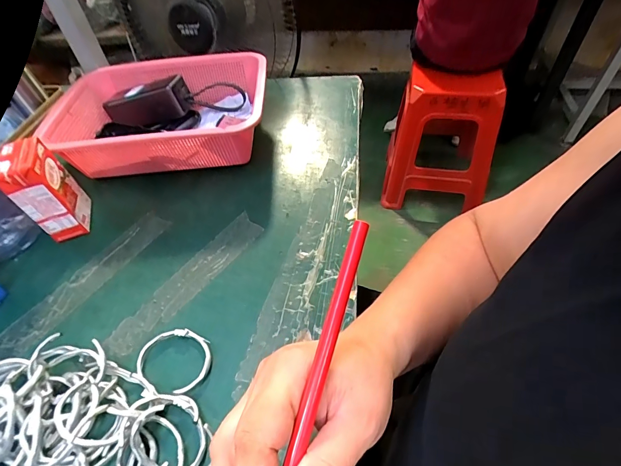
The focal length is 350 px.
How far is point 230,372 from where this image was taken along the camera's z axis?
31.7 cm

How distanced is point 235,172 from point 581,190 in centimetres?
40.0

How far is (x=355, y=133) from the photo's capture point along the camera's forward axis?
1.733 ft

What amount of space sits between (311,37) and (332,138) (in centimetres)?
154.3

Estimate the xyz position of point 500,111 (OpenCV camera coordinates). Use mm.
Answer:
(626, -400, 1147)

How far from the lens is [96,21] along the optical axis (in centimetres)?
150.1

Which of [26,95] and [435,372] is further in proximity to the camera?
[26,95]

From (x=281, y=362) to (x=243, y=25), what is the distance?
0.679 metres

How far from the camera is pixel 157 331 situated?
0.347m

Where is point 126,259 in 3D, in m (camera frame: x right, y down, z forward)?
(-0.217, 0.032, 0.410)

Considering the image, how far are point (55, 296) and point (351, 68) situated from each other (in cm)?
205.5

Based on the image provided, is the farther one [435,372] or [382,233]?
[382,233]

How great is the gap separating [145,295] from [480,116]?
1138mm

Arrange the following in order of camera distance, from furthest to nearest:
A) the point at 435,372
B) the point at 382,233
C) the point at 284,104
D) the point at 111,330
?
the point at 382,233, the point at 284,104, the point at 111,330, the point at 435,372

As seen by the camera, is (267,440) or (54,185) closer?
(267,440)

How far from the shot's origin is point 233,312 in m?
0.354

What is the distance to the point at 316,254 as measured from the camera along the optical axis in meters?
0.394

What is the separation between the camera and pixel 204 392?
306 mm

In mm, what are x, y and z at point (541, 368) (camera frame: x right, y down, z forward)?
(109, 64, 165)

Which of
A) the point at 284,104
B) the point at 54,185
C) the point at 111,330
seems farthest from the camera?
the point at 284,104

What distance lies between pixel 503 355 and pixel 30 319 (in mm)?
441

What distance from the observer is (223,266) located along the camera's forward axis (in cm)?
39.3

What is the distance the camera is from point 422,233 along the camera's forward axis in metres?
1.349
